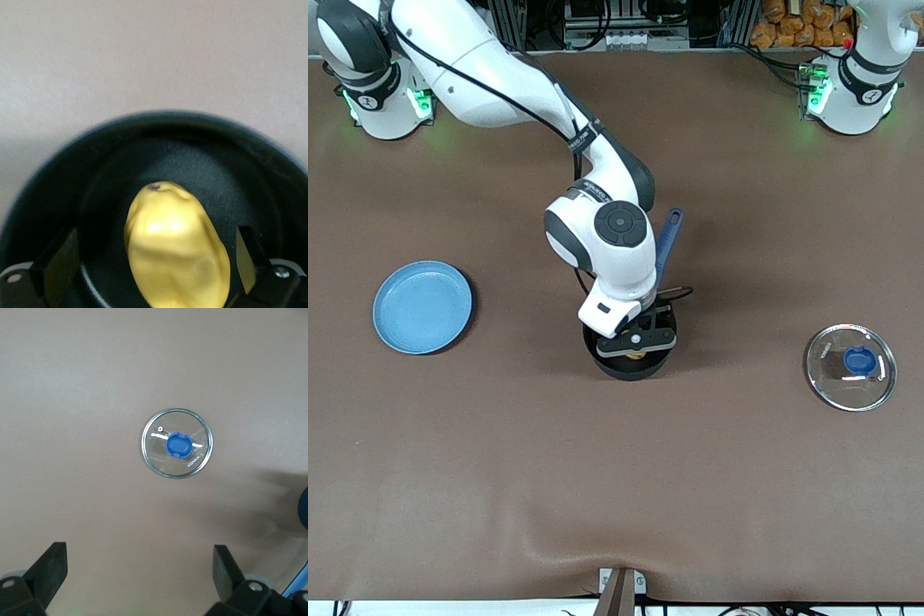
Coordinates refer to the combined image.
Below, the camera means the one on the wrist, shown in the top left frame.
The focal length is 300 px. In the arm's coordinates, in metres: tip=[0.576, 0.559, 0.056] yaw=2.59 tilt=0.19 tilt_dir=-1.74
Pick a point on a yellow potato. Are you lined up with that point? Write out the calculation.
Yellow potato: at (175, 248)
Where the gripper would land: (158, 231)
Error right in the picture: about 0.009 m
Error up in the picture: about -0.009 m
Picture right, in the arm's axes = (cos(yaw), sin(yaw)) = (cos(2.59), sin(2.59)) = (-0.852, 0.524)
Picture up, in the arm's axes = (-sin(yaw), cos(yaw)) = (-0.524, -0.852)
Move = error right * picture right + error up * picture up = 0.009 * (-0.852, 0.524) + (-0.009) * (-0.524, -0.852) = (-0.003, 0.012) m
New position = tip + move = (0.576, 0.559) + (-0.003, 0.012) = (0.573, 0.571) m
Length of the move = sqrt((-0.003)^2 + 0.012^2) = 0.012 m
Lined up (within 0.02 m)? 0.012 < 0.02, so yes
